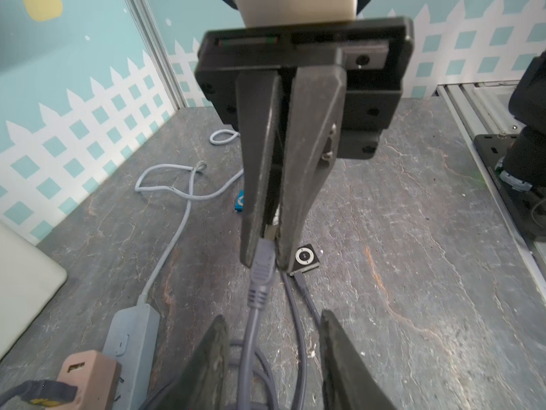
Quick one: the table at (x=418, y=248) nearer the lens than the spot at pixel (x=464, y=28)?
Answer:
Yes.
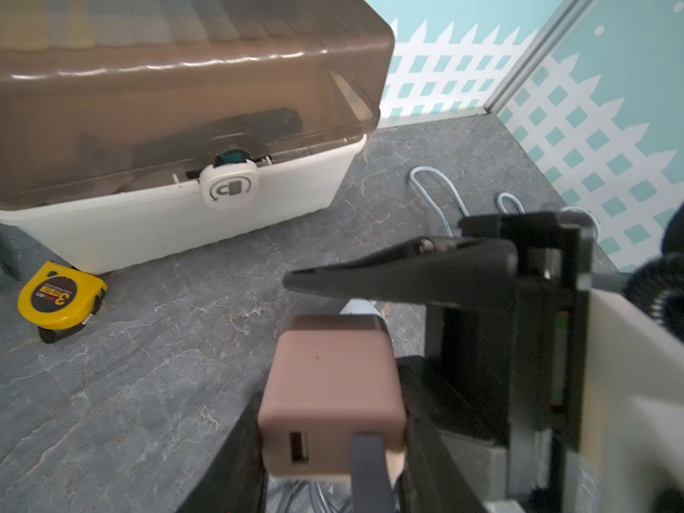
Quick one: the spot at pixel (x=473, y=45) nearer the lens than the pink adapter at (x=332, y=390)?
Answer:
No.
